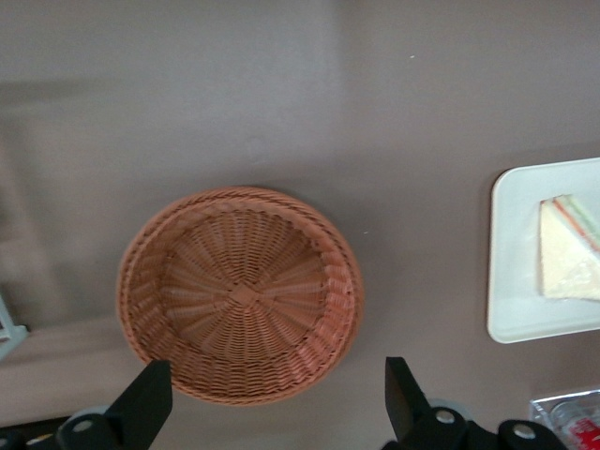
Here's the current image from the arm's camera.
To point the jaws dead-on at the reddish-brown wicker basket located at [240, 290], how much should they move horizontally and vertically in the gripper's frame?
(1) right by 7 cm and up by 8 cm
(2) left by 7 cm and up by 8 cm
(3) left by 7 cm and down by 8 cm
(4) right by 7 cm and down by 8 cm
3

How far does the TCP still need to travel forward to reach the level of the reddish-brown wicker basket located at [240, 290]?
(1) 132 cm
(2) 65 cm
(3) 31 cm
3

